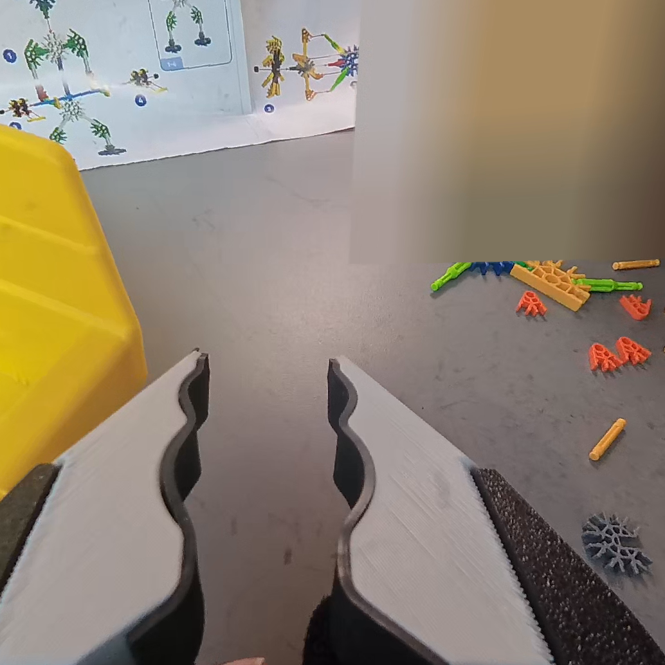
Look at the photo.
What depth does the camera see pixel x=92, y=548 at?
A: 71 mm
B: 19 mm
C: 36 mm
A

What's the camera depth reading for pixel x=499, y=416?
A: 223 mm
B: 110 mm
A

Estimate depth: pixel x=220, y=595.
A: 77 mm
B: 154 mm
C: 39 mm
B

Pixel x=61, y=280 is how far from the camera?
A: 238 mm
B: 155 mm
B

